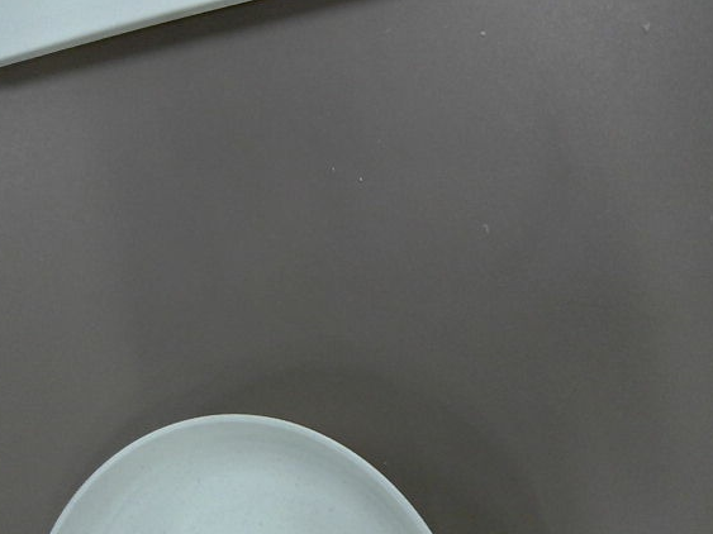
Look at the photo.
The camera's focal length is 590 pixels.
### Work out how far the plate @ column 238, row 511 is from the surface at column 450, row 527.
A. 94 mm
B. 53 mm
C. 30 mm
A

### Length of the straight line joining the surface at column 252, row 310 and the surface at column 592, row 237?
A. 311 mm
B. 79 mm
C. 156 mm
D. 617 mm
C

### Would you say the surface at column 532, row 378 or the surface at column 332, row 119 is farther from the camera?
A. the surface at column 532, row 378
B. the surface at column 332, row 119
B

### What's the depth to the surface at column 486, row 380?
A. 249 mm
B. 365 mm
A

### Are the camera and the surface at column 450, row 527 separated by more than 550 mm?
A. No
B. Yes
A

